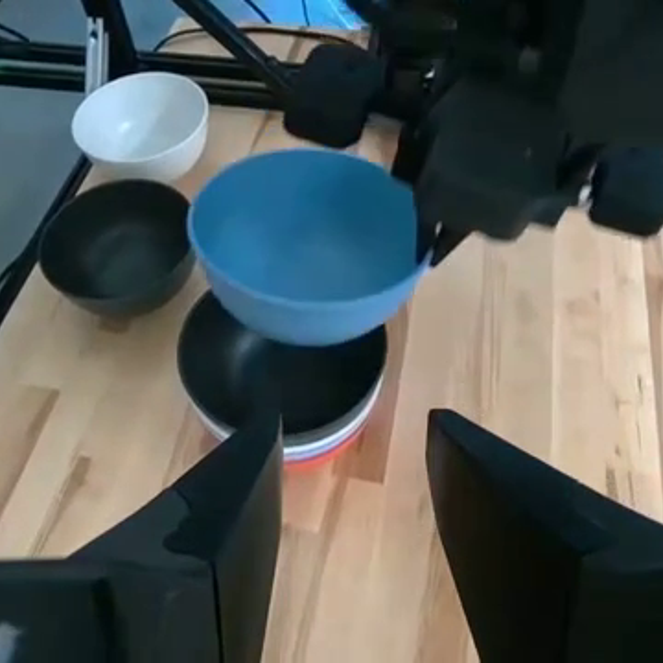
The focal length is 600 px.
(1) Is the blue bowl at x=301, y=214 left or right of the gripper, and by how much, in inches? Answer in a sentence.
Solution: Taken left-right from the claw, the blue bowl at x=301, y=214 is located 0.6 in to the left.
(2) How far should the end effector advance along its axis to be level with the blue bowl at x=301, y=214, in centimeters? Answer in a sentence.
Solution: Depth-wise, along the approach, the blue bowl at x=301, y=214 lies in front of the fingers by 31.1 cm.
